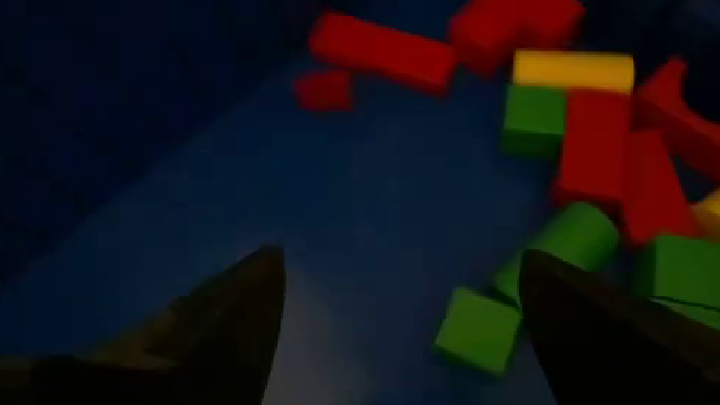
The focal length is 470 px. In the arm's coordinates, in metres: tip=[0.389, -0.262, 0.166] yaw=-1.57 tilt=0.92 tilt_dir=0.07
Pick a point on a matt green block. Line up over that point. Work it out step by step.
Matt green block: pixel (684, 264)
Where the gripper would land: (407, 376)
Error right in the image ≈ 0.124 m
Error up in the image ≈ 0.037 m
Image right, in the arm's axes = (cos(yaw), sin(yaw)) = (cos(-1.57), sin(-1.57)) = (0.001, -1.000)
Image up, in the arm's axes = (-sin(yaw), cos(yaw)) = (1.000, 0.001)
Move = error right · image right + error up · image up = 0.124 · (0.001, -1.000) + 0.037 · (1.000, 0.001) = (0.037, -0.124) m
New position = tip + move = (0.389, -0.262) + (0.037, -0.124) = (0.426, -0.386) m
Distance to move = √(0.037² + (-0.124)²) = 0.129 m
Lined up already (within 0.02 m)? 0.129 ≥ 0.02, so no
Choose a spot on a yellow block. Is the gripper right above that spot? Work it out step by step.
Yellow block: pixel (558, 69)
Where the gripper would land: (407, 376)
Error right in the image ≈ 0.091 m
Error up in the image ≈ 0.148 m
Image right, in the arm's axes = (cos(yaw), sin(yaw)) = (cos(-1.57), sin(-1.57)) = (0.001, -1.000)
Image up, in the arm's axes = (-sin(yaw), cos(yaw)) = (1.000, 0.001)
Move = error right · image right + error up · image up = 0.091 · (0.001, -1.000) + 0.148 · (1.000, 0.001) = (0.148, -0.091) m
New position = tip + move = (0.389, -0.262) + (0.148, -0.091) = (0.537, -0.353) m
Distance to move = √(0.148² + (-0.091)²) = 0.174 m
Lined up (within 0.02 m)? 0.174 ≥ 0.02, so no
